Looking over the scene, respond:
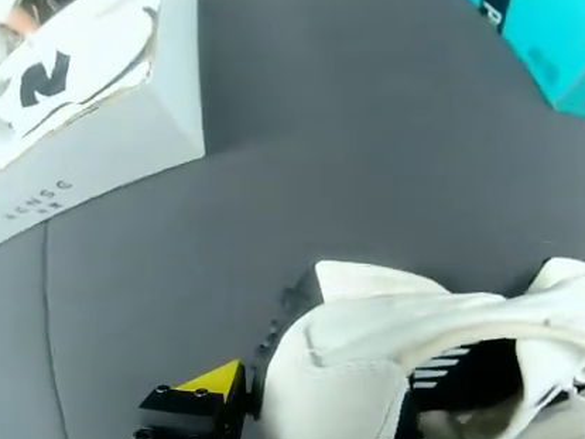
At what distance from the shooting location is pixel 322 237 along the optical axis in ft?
0.704

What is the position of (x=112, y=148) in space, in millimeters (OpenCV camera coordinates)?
(-140, -59, 199)

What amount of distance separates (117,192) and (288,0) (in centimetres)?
30.4

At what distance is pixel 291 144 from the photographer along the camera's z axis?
0.239m

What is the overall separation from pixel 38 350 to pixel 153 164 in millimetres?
246

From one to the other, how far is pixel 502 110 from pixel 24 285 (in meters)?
0.554

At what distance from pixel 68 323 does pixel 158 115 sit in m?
0.217

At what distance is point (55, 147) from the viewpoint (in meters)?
0.172

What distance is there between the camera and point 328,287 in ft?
0.429

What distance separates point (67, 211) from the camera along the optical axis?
0.833 ft

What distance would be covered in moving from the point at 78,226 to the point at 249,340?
20.9 centimetres

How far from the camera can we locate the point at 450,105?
0.237 meters

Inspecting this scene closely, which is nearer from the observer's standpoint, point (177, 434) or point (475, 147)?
point (177, 434)

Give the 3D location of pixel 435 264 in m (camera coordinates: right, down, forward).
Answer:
(0.106, 0.031, 0.200)

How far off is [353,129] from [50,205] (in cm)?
30.8

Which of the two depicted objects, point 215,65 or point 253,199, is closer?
point 253,199

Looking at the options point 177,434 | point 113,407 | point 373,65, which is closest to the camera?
point 177,434

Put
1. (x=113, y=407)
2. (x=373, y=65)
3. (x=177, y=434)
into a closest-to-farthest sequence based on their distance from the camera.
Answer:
1. (x=177, y=434)
2. (x=113, y=407)
3. (x=373, y=65)

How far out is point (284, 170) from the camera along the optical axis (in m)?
0.233

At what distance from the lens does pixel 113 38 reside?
25.9 cm

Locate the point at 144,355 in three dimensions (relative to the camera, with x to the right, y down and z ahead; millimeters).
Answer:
(-121, 108, 203)

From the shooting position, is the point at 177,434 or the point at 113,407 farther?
the point at 113,407

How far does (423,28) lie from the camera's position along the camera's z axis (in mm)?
270
